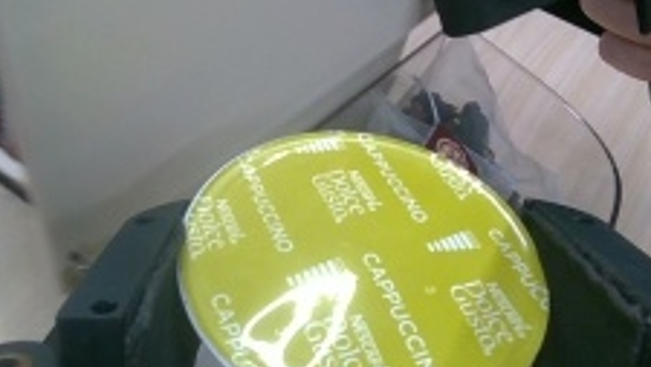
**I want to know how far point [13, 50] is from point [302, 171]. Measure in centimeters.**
Close to 4 cm.

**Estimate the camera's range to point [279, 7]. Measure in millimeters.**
Looks like 136 mm.

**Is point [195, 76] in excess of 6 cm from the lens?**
yep

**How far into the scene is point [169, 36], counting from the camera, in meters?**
Around 0.11 m.

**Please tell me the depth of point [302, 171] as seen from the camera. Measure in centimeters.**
Around 10 cm.

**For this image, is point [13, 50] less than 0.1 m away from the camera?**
yep

